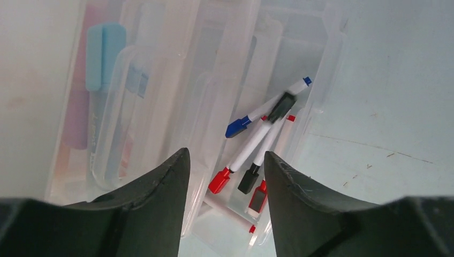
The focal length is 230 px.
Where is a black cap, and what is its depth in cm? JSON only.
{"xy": [286, 103], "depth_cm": 22.7}
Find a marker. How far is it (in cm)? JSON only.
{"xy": [235, 128], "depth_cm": 24.8}
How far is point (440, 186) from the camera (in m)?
0.182
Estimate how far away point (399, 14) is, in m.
0.195
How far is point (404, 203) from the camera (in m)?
0.033
